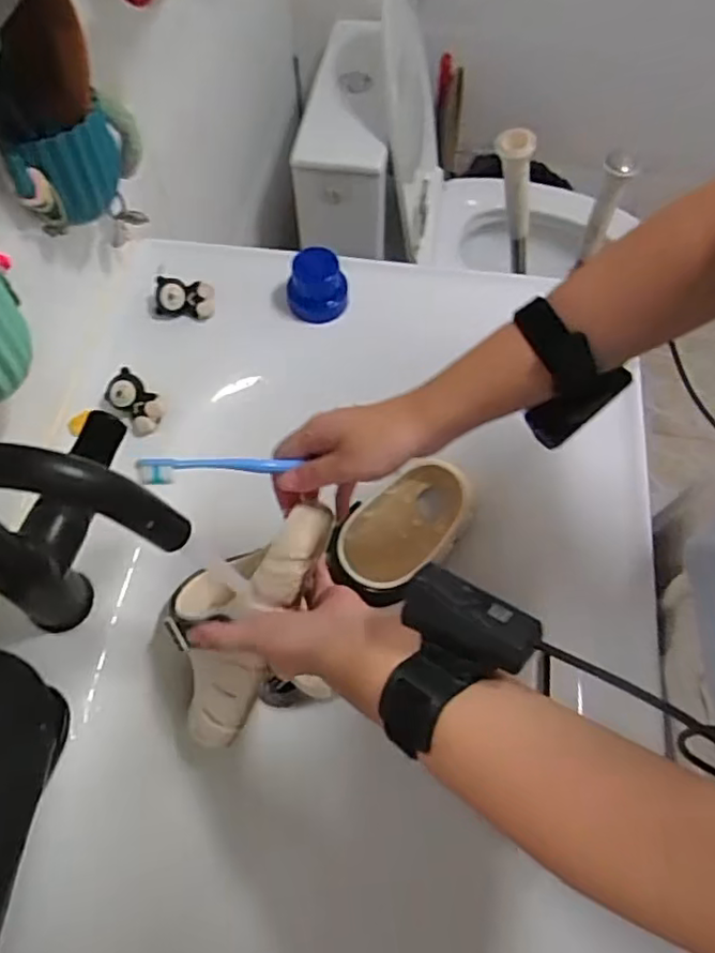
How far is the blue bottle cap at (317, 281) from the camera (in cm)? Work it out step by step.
Endpoints: (317, 247), (317, 324)
Actual size: about 7.5 cm
Size in the image = 324 - 247 = 77 px
Focal length: about 670 px
Distance = focal length * actual size / size in the image = 670 * 7.5 / 77 = 65.3 cm
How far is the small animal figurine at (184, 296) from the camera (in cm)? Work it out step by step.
Endpoints: (153, 295), (215, 303)
Actual size: about 6.0 cm
Size in the image = sqrt((215 - 153)^2 + (303 - 295)^2) = 63 px
Distance = focal length * actual size / size in the image = 670 * 6.0 / 63 = 63.8 cm
